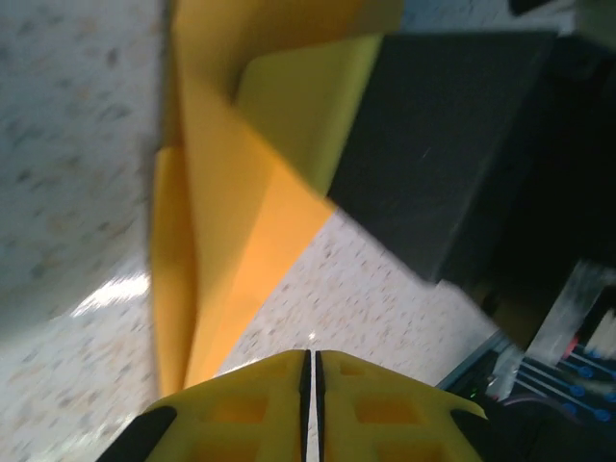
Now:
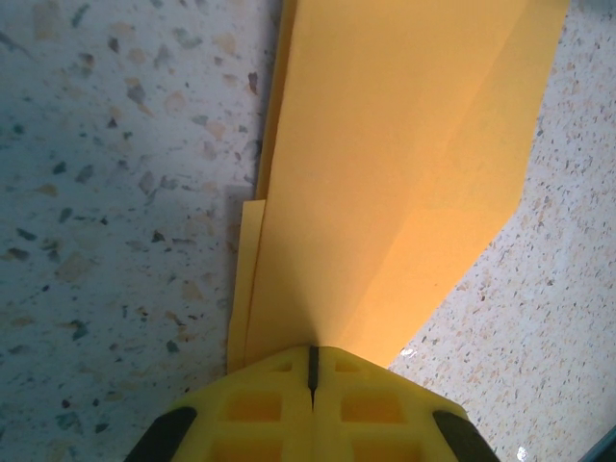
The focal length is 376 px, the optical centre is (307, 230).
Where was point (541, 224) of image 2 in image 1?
hidden
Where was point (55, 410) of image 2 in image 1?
out of view
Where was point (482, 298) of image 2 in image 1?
[327, 255]
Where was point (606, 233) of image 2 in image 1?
hidden
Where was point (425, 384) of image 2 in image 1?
[279, 323]
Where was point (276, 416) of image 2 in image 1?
on the gripper
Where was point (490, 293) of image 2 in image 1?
[334, 251]
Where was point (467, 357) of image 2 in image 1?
[316, 303]
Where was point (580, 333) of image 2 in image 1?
[418, 292]
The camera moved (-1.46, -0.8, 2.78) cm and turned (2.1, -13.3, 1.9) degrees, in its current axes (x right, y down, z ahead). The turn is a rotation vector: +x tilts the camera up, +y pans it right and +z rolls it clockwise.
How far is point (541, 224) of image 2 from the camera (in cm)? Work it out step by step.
In image 1: hidden, so can't triangulate
Estimated depth ~ 14.1 cm
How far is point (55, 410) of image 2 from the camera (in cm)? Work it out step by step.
In image 1: out of view, so can't triangulate
Estimated depth ~ 6.5 cm
